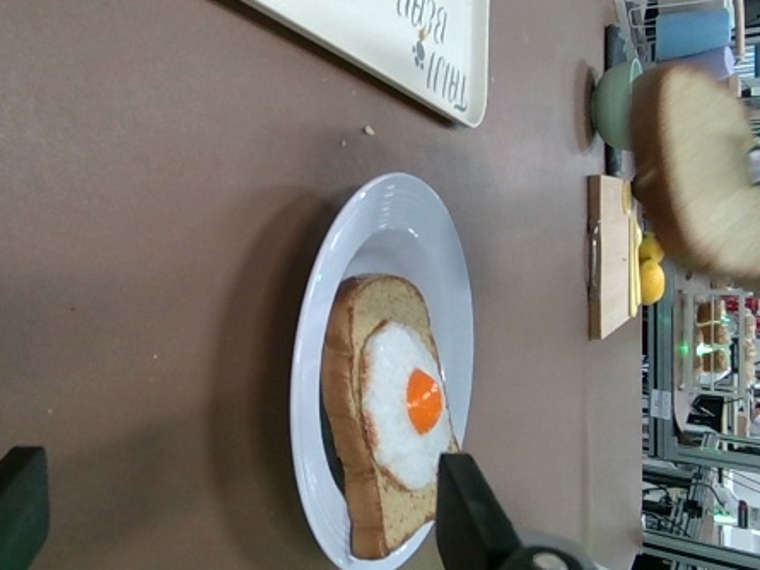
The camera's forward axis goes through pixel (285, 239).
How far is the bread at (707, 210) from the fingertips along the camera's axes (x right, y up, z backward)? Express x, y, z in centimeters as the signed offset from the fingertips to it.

22.9, 7.7, -17.6

